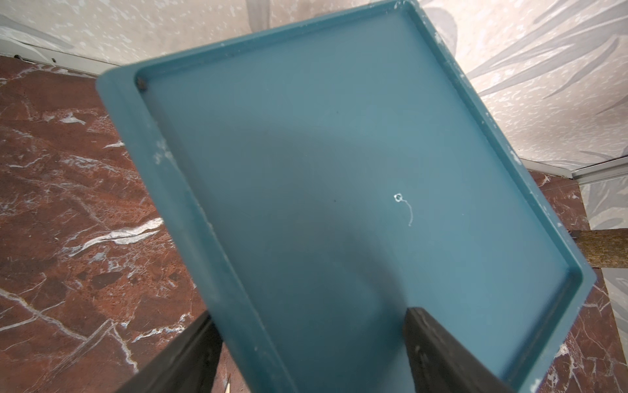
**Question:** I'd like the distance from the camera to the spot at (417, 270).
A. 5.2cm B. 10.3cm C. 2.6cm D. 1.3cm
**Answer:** B

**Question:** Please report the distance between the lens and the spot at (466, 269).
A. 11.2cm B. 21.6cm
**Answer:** A

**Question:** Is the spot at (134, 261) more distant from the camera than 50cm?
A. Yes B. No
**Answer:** B

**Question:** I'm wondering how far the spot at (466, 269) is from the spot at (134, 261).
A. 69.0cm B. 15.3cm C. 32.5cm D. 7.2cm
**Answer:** C

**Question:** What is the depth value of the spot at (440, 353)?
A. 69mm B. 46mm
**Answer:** A

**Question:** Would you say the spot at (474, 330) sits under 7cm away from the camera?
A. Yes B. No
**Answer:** B

